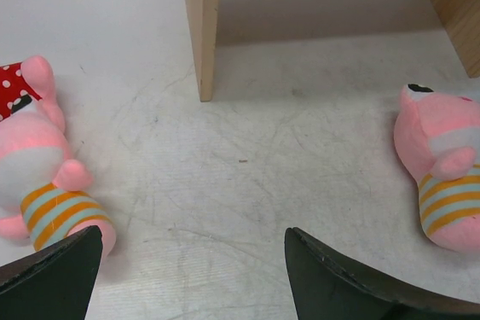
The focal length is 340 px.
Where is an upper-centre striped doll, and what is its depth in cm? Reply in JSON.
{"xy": [30, 174], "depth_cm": 31.3}
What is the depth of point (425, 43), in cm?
49.0
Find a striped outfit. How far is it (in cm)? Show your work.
Location: (52, 210)
Edges: (26, 223), (91, 198)
Span in pixels = √((91 − 26)² + (223 − 198)²) = 70 px
Physical span ≈ 6.7 cm
Distance from the camera = focal length × physical span ÷ span in pixels = 340 × 6.7 ÷ 70 = 32.5 cm
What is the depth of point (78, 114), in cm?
43.3
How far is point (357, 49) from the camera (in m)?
0.482
